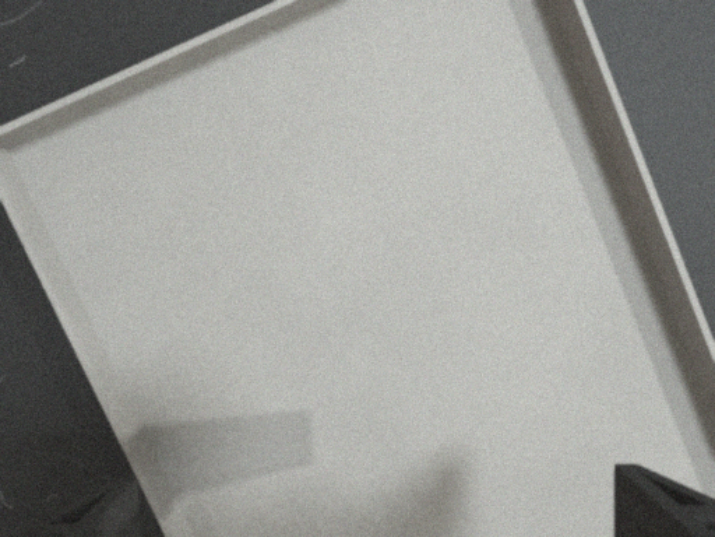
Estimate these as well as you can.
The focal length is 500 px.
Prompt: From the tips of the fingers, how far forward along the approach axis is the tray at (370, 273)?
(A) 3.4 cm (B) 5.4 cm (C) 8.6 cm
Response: B

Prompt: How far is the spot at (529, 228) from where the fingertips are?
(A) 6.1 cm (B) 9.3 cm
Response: B

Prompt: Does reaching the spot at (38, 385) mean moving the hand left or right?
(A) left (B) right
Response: A

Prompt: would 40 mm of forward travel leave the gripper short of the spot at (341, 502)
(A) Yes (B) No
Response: A

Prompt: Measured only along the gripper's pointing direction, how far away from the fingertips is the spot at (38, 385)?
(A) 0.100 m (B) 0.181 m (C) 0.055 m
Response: C

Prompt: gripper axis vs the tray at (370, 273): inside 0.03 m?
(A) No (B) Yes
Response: A

